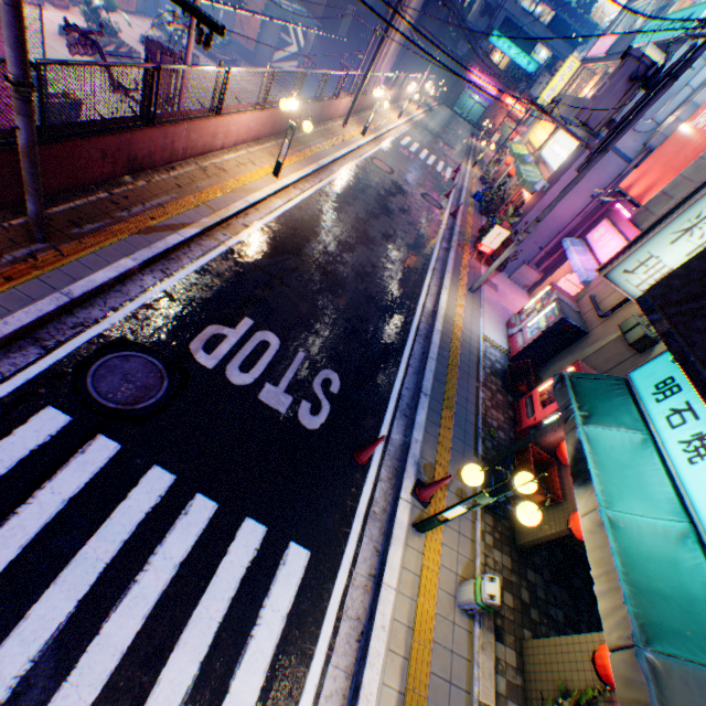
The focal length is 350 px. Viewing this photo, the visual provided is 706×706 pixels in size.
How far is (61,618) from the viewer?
141 inches

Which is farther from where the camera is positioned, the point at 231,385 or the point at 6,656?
the point at 231,385

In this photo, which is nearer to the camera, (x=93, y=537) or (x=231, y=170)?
(x=93, y=537)

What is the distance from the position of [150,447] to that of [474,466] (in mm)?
4458

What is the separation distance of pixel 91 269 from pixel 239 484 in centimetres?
444

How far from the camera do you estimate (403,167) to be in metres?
20.5

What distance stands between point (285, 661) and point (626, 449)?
512cm

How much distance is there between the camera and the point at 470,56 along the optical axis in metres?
50.0

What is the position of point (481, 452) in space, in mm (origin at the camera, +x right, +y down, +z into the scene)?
(2895, 2249, 7953)

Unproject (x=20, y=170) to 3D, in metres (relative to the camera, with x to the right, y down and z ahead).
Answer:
(-5.38, -2.96, 5.71)

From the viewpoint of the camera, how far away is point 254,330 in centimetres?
721

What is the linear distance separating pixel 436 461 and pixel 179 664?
4.97 metres

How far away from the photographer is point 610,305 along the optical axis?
9.98 meters

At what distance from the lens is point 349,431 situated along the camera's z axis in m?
6.77

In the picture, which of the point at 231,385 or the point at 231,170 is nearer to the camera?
the point at 231,385

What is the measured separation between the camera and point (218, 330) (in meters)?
6.78

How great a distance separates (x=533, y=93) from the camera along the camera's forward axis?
1209 inches

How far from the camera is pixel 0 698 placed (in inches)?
123

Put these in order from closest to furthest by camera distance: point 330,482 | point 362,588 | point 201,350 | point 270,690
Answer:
point 270,690
point 362,588
point 330,482
point 201,350

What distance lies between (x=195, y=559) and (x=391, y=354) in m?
5.94

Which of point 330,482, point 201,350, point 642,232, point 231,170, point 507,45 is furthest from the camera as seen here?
point 507,45

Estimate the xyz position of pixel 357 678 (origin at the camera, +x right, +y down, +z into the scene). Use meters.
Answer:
(0.06, 4.03, 4.36)

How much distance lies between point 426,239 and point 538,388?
8.38 meters
